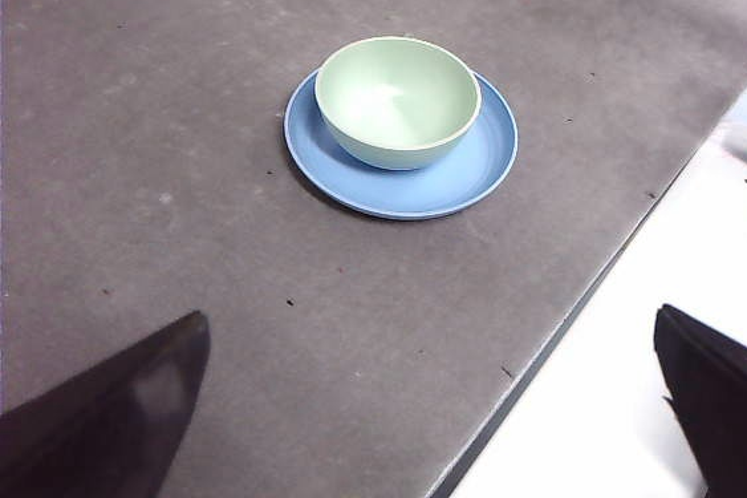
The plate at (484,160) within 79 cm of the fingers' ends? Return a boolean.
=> True
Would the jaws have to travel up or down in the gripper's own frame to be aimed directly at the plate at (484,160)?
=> Down
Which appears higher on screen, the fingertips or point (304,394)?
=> The fingertips
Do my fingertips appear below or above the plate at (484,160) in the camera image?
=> Below
